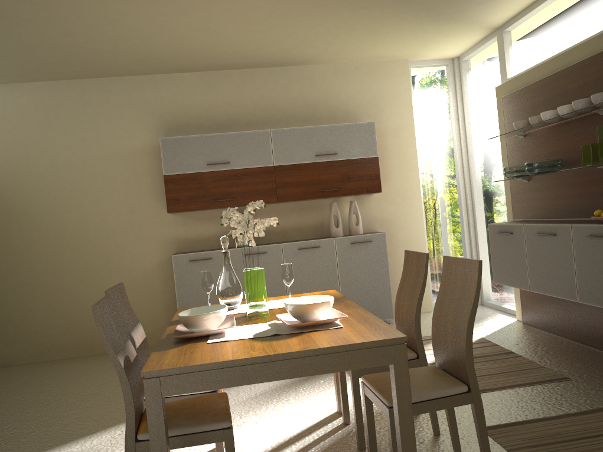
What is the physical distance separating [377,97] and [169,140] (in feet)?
7.93

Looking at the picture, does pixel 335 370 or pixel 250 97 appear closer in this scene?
pixel 335 370

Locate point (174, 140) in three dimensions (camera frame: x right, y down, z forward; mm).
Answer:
(-1322, -895, 5451)

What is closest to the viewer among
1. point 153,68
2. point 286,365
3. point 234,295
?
point 286,365

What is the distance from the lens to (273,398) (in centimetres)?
379

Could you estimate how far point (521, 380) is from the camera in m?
3.63

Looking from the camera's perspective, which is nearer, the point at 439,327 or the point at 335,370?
the point at 335,370

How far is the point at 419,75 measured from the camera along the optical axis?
6.28 meters

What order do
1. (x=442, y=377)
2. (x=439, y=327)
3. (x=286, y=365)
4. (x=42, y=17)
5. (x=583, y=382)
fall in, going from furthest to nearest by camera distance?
(x=42, y=17) > (x=583, y=382) > (x=439, y=327) > (x=442, y=377) > (x=286, y=365)

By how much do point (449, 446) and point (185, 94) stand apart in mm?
4512

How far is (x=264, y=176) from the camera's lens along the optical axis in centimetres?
558

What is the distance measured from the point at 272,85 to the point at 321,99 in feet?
1.91

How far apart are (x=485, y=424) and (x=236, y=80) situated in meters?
4.62

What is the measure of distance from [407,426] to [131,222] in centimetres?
442

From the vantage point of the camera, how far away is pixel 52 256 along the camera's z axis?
562cm

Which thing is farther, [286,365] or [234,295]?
[234,295]

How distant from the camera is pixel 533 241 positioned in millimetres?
4263

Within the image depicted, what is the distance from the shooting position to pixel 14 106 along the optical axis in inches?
219

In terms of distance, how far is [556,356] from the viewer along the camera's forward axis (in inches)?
161

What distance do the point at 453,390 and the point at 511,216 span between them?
342 cm

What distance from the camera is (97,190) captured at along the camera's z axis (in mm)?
5678

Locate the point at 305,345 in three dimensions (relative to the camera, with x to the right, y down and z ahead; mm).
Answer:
(16, 463, 2028)

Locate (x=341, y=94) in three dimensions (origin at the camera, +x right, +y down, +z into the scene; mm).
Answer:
(463, -1521, 6036)
